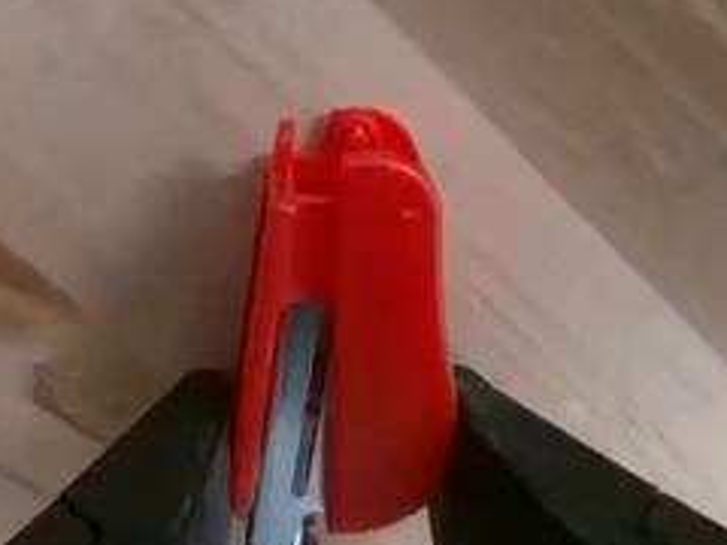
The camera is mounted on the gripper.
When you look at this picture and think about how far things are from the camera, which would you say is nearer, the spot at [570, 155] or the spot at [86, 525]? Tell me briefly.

It looks like the spot at [86, 525] is nearer.

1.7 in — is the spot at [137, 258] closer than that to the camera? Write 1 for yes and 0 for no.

0

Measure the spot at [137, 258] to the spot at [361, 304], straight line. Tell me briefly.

About 1.0 in, straight-line.

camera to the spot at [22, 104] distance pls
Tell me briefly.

It's roughly 3.8 in from the lens.

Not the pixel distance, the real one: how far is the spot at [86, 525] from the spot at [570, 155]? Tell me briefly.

About 2.4 in.

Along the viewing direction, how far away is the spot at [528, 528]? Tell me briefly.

3.0 in from the camera.

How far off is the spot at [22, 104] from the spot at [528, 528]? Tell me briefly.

That's roughly 2.5 in.

